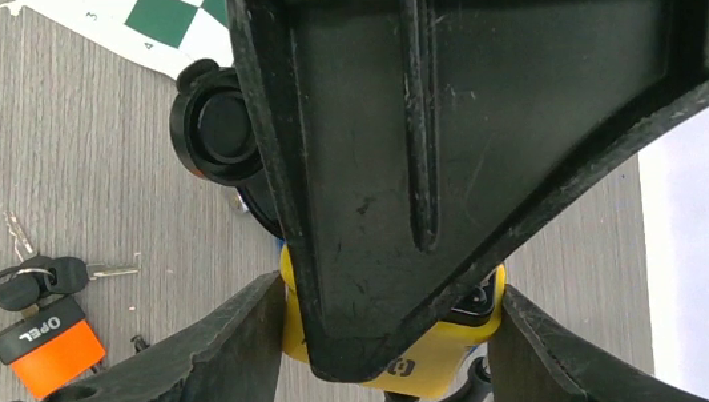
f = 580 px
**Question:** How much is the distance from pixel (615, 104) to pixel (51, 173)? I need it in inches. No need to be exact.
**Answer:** The distance is about 14 inches.

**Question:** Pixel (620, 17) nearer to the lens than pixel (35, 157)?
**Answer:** Yes.

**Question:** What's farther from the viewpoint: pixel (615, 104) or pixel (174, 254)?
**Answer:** It's pixel (174, 254).

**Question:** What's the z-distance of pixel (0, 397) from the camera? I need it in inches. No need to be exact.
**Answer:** I'd say 13 inches.

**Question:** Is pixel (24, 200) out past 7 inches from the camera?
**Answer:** Yes.

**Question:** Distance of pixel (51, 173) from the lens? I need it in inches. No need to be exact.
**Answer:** It's about 14 inches away.

